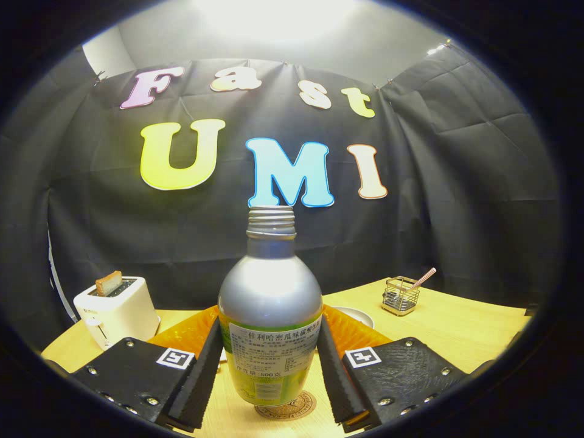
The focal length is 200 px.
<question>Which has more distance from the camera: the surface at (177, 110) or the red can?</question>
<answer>no red can in this image</answer>
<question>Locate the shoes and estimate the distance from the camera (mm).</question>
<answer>not in the image</answer>
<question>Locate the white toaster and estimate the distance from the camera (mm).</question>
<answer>(116, 311), 199 mm</answer>
